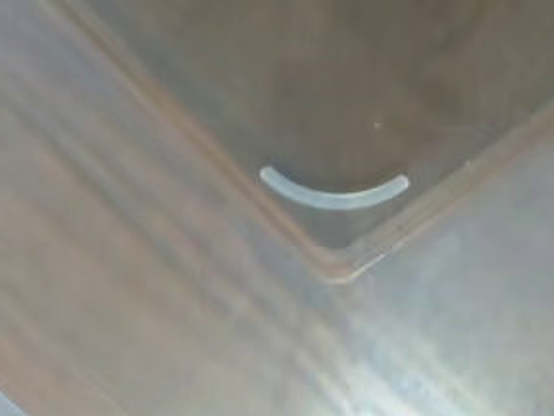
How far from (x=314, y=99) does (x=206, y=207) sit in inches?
1.69

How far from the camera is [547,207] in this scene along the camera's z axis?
0.163 meters

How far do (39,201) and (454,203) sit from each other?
0.118 meters

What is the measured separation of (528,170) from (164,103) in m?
0.097

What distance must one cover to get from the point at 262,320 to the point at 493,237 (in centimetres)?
7.0

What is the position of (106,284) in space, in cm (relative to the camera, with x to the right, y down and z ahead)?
(-5.2, 2.3, 19.0)

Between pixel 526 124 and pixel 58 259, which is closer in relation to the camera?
pixel 526 124

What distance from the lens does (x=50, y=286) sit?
0.192m

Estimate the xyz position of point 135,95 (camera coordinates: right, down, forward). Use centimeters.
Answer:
(-3.8, -3.0, 16.8)

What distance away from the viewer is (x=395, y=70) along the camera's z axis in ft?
0.515

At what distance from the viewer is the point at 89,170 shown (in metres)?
0.177

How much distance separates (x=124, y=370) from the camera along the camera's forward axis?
200 millimetres

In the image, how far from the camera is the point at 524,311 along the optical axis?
17.4 centimetres

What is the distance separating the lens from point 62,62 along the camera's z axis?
0.168 m

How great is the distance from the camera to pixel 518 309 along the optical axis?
0.174 m

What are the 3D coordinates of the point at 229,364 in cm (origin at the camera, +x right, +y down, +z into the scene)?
(-1.5, 4.9, 19.4)

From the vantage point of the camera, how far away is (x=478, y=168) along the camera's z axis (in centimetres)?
16.2

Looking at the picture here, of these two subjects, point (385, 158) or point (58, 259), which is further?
point (58, 259)

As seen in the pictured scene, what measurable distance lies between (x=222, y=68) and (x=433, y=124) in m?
0.056

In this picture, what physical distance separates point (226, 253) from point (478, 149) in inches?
2.94

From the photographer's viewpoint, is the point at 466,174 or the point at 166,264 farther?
the point at 166,264
